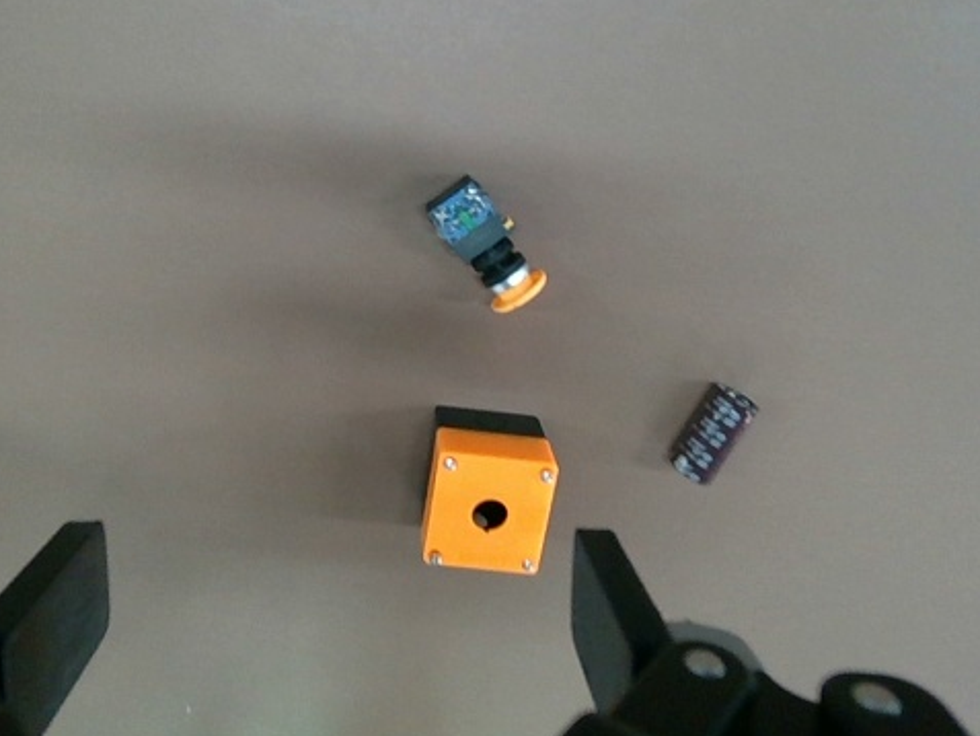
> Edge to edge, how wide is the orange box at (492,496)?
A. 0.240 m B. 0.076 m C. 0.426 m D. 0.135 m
B
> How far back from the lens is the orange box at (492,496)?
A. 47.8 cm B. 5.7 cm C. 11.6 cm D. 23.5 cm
A
